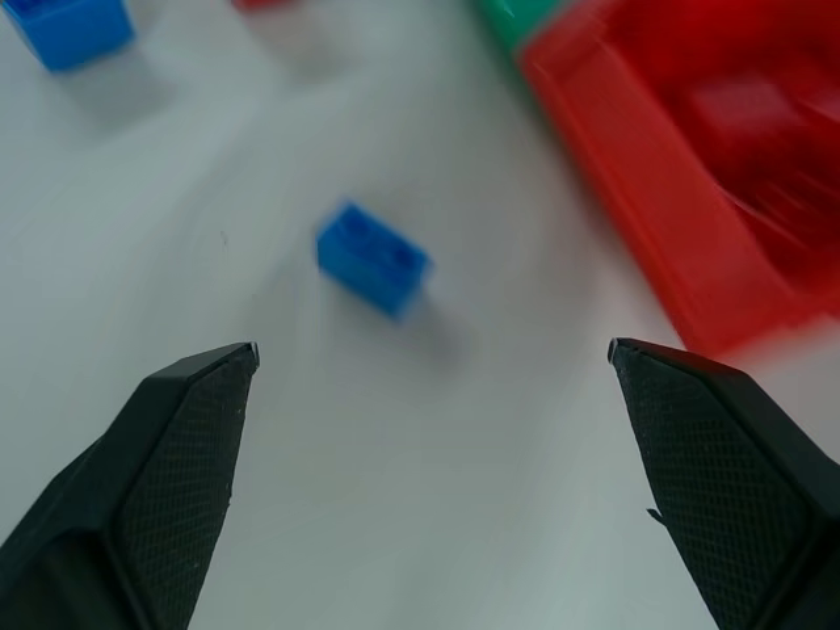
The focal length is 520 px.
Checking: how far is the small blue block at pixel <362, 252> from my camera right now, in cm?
15.5

